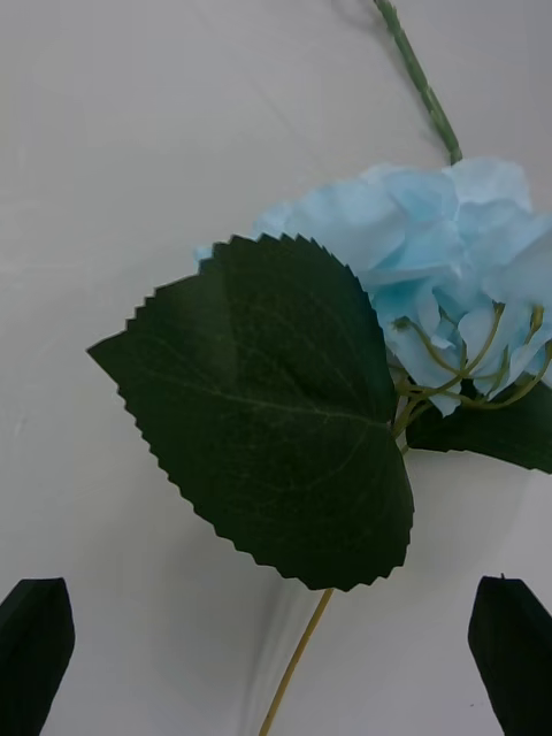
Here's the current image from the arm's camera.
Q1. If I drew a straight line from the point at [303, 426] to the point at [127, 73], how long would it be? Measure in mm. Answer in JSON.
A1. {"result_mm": 169}

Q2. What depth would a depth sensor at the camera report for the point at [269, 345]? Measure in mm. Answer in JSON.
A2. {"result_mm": 107}

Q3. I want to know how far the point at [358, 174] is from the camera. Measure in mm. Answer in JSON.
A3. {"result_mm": 214}

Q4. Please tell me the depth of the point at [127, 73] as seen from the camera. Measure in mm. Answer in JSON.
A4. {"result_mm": 184}

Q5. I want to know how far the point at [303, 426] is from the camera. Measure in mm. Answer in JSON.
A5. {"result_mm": 111}

